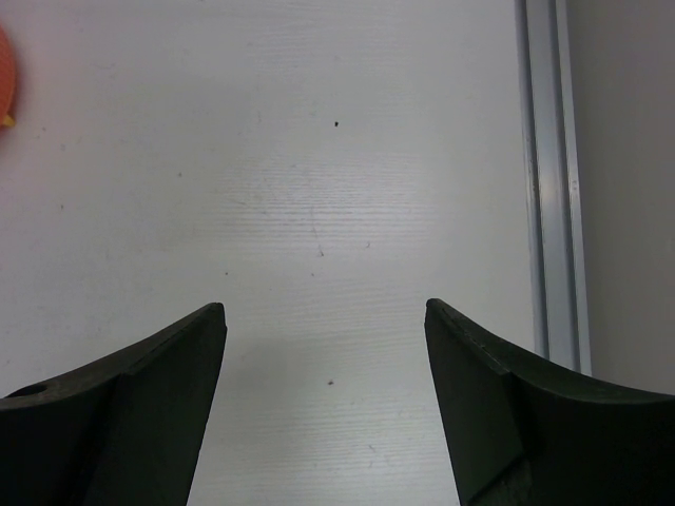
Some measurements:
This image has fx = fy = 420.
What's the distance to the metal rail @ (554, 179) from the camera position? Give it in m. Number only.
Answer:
0.366
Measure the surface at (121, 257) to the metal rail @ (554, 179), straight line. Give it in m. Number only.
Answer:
0.363
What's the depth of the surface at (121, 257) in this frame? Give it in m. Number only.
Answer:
0.307
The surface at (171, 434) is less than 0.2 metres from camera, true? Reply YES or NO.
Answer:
YES
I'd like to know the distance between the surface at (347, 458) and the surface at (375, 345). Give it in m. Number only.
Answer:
0.091
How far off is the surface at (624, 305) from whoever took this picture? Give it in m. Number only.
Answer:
0.351
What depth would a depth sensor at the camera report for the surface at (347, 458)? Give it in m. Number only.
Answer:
0.326
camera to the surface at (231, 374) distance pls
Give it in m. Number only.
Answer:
0.315
